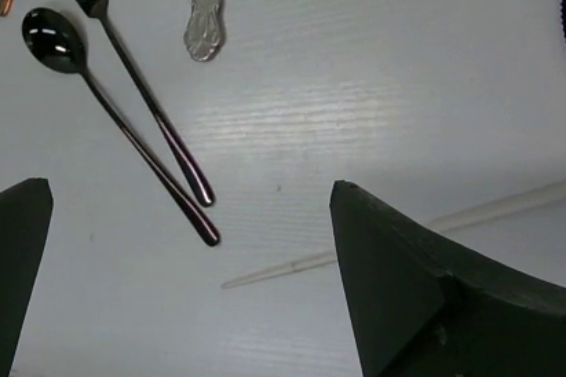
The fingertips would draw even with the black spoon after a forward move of 201 mm.
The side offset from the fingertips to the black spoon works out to 104 mm left.
